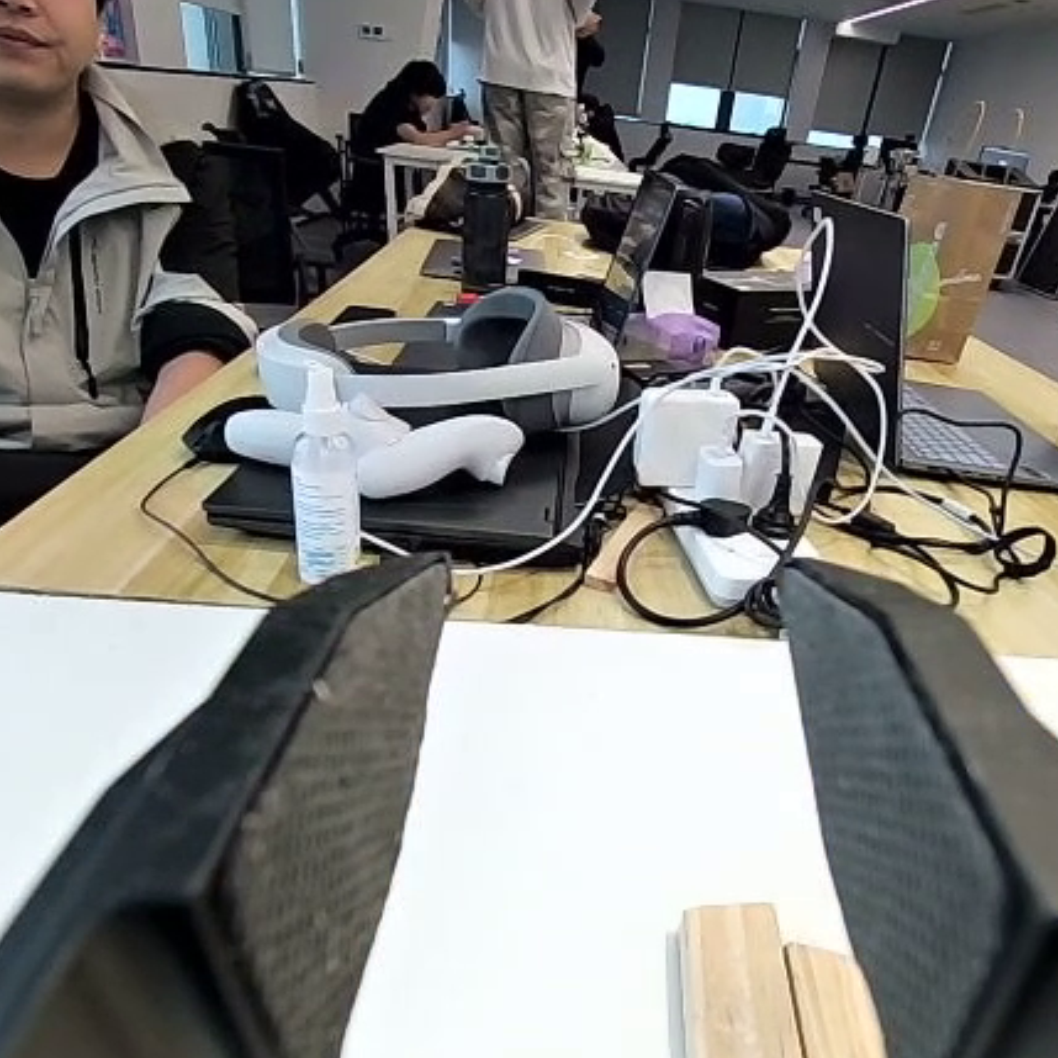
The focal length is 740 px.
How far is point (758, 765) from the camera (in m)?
0.378
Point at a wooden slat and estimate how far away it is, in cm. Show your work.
Position in the image: (738, 1017)
Edge pixels: (684, 1022), (794, 1015)
Size in the image = √((794 − 684)² + (1022 − 1015)²) = 110 px
True size ≈ 3.7 cm
Depth = focal length × true size / size in the image = 740 × 3.7 / 110 = 24.9 cm
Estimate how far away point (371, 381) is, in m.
0.542
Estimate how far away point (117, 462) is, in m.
0.578
